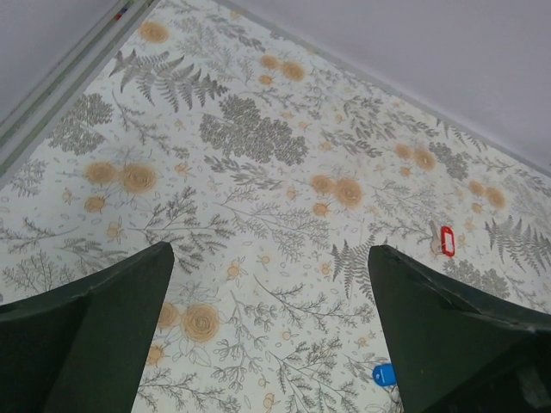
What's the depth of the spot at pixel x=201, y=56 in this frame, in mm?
about 491 mm
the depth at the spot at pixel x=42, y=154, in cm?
about 36.9 cm
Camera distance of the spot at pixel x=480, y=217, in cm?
about 54.2 cm
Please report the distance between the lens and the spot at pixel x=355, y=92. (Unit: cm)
about 56.5 cm
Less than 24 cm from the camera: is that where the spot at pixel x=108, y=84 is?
no
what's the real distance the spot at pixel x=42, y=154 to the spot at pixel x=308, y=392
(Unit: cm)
about 39.4 cm
